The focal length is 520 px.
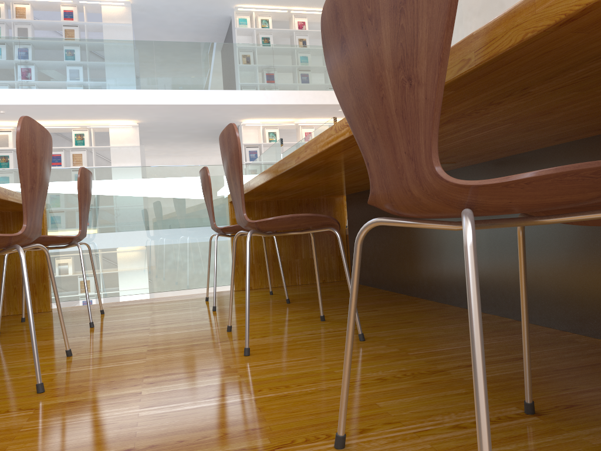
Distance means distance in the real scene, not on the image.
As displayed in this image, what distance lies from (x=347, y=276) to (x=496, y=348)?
18.8 inches

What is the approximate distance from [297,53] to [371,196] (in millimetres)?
8066

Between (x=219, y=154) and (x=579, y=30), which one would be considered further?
(x=219, y=154)

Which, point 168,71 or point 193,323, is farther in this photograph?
point 168,71

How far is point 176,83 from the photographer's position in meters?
7.85

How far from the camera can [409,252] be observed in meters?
2.51

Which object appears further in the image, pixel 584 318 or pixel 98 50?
pixel 98 50

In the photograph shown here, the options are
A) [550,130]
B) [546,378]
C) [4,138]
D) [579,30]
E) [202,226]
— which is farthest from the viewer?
[4,138]

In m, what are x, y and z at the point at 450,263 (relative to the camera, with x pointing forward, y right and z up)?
(2.15, 0.62, -0.16)

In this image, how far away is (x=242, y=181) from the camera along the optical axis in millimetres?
1595

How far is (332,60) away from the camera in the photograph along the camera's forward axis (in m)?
0.78

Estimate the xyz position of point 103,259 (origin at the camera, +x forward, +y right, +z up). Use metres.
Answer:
(3.05, -1.16, -0.20)

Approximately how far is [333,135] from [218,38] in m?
10.1

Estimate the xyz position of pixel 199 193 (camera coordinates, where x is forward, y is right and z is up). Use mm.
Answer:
(3254, -629, 200)

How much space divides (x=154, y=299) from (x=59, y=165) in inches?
247

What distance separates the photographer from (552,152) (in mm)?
1562

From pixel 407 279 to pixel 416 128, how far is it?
203 centimetres

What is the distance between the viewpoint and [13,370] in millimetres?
1519

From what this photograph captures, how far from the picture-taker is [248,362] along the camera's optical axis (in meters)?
1.43

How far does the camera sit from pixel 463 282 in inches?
81.4

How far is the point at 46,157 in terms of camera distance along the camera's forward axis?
1.49 m

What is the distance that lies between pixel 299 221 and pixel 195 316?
0.95m

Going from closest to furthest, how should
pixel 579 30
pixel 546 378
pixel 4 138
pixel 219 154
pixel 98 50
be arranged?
pixel 579 30 < pixel 546 378 < pixel 98 50 < pixel 4 138 < pixel 219 154
